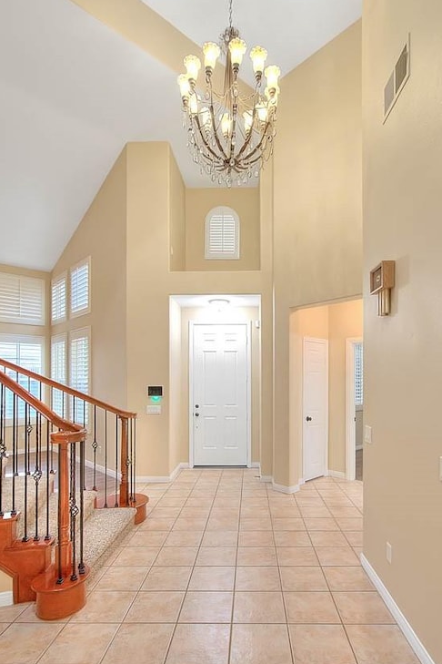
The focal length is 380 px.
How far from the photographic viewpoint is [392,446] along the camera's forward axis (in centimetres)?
239

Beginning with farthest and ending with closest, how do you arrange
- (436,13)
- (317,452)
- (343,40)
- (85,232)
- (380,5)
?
1. (85,232)
2. (317,452)
3. (343,40)
4. (380,5)
5. (436,13)

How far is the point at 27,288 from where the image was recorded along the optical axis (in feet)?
24.3

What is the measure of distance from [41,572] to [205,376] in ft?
13.0

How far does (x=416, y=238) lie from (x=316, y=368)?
11.3 feet

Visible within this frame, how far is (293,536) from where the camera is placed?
11.3 feet

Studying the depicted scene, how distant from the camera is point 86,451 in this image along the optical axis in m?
6.23

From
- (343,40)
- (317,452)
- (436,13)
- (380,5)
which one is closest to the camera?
(436,13)

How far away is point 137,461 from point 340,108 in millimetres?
5138

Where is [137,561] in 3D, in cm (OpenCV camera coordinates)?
(-69, 191, 305)

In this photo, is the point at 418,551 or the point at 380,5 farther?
the point at 380,5

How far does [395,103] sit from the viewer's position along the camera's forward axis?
2.51 meters

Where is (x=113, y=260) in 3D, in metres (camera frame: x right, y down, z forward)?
(-1.62, -1.06, 5.97)

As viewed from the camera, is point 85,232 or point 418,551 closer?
point 418,551

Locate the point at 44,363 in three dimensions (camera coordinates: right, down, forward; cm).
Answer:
(-339, 65, 748)

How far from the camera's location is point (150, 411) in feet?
17.8

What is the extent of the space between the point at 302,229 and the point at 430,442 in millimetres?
3476

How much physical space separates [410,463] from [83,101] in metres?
5.41

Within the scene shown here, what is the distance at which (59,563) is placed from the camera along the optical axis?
244 cm

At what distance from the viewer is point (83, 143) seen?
18.4ft

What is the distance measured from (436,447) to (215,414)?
14.8ft

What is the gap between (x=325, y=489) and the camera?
488 cm

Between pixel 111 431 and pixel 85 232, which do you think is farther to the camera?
pixel 85 232
